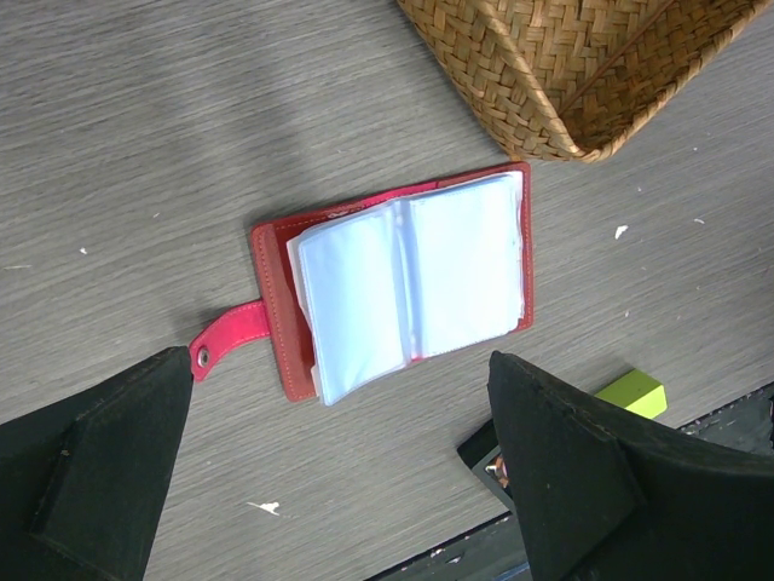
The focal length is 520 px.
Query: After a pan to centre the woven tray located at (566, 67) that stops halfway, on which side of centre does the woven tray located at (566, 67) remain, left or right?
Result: Right
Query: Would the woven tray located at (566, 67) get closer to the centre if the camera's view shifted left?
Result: No
